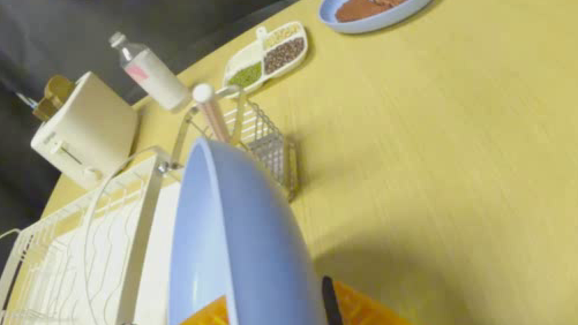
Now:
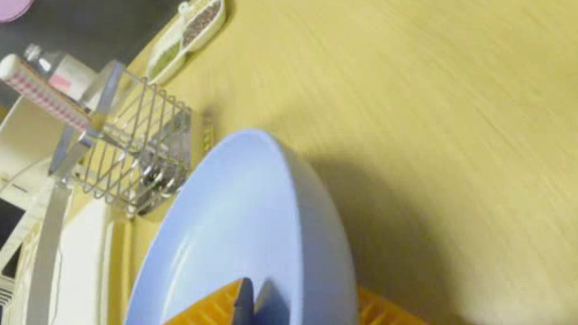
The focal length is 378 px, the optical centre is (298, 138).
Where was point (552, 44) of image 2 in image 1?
[550, 150]
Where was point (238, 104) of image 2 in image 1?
[320, 139]
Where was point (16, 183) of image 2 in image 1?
[73, 154]
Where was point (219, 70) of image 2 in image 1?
[300, 104]
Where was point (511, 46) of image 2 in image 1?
[525, 146]
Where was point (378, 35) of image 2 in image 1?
[439, 114]
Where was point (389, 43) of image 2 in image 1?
[446, 122]
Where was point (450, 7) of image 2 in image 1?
[493, 106]
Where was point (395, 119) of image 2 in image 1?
[441, 178]
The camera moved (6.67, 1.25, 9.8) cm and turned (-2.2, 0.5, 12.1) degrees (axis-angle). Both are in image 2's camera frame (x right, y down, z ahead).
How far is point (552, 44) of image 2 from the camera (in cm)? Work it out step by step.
In image 1: (550, 150)
Lens distortion: too large to triangulate
Depth ≈ 14.8 cm
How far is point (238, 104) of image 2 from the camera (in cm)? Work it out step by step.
In image 1: (320, 139)
Lens distortion: too large to triangulate
Depth ≈ 30.4 cm
